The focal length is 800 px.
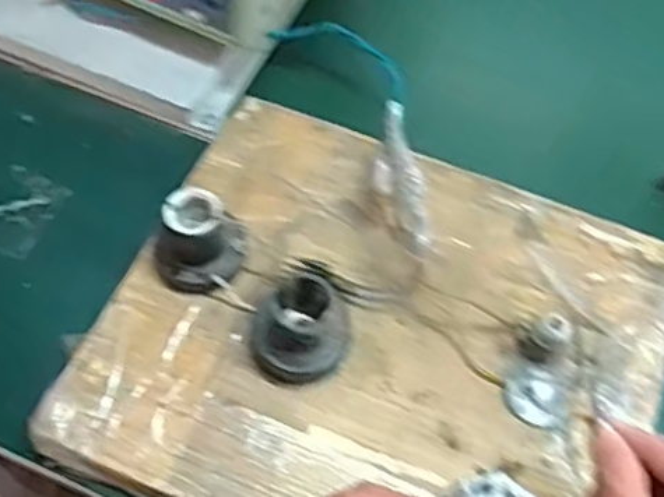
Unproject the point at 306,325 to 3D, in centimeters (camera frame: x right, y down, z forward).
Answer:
(-1.5, 4.5, 46.2)

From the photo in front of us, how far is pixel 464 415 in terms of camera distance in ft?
1.534

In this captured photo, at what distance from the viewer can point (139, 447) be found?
448 mm

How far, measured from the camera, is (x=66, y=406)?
0.454m

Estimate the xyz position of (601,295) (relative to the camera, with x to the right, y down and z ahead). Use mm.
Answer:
(172, 30, 513)

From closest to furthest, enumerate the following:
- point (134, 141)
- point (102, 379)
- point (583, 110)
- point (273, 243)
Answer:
point (102, 379) < point (273, 243) < point (134, 141) < point (583, 110)

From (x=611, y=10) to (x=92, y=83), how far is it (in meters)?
0.943

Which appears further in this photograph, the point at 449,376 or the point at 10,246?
the point at 10,246

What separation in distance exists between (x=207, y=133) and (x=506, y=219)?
22.0 cm

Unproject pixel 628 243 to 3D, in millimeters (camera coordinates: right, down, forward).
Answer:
(196, -3, 532)

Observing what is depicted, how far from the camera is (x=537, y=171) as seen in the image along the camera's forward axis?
4.347 feet

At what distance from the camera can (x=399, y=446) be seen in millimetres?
458

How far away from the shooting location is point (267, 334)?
463mm

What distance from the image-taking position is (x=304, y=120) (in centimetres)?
57.6

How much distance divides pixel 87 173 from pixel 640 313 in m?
0.380

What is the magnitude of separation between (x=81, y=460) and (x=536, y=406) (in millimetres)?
261

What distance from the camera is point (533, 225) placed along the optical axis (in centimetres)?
52.9

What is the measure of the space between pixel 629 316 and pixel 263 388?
0.234 m

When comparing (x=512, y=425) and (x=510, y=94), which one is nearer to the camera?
(x=512, y=425)

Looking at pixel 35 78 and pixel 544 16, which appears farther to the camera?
pixel 544 16

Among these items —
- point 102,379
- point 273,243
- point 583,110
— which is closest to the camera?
point 102,379

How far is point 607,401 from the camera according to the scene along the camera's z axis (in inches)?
18.78

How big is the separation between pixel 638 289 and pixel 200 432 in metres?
0.288
